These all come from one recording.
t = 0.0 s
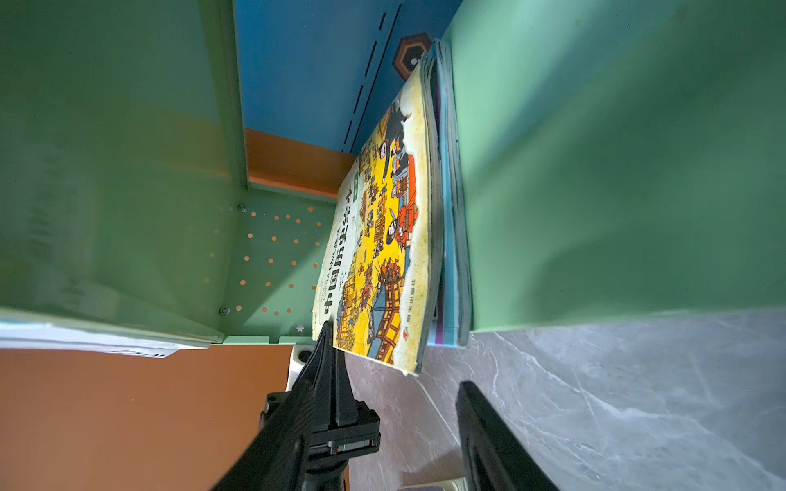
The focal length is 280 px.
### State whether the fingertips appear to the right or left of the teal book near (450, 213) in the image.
left

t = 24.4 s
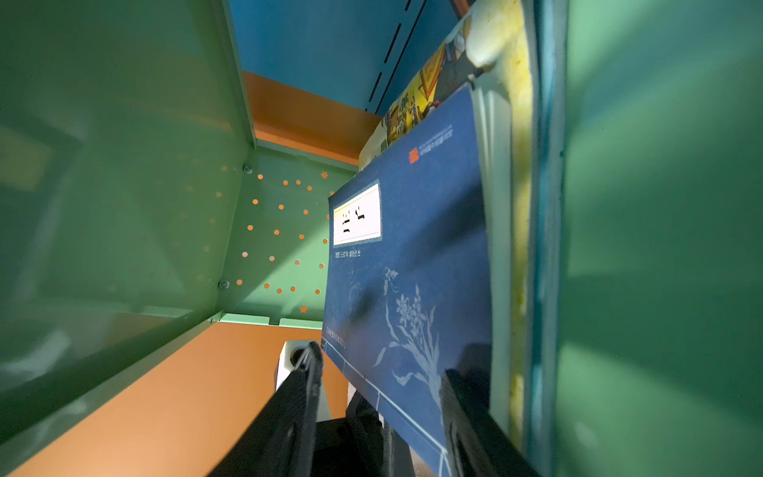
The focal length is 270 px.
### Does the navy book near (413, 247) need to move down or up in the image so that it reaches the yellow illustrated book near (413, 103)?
up

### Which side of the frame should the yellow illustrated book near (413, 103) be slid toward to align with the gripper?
left

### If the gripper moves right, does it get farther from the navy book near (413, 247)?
no

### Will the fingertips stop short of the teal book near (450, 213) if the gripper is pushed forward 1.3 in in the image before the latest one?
yes

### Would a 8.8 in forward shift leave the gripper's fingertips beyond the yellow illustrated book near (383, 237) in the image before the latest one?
yes

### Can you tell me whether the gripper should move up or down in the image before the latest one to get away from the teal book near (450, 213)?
down

